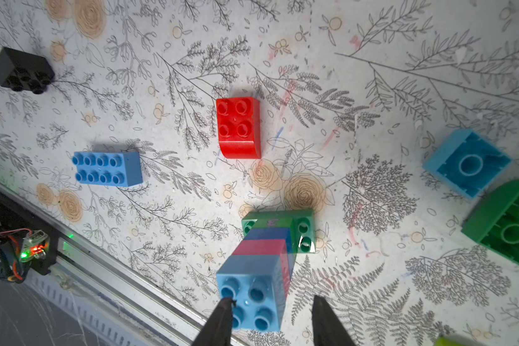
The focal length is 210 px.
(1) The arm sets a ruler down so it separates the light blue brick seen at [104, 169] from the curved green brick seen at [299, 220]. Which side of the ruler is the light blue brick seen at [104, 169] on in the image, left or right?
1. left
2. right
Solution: 1
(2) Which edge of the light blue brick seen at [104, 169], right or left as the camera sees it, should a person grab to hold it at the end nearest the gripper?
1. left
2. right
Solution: 2
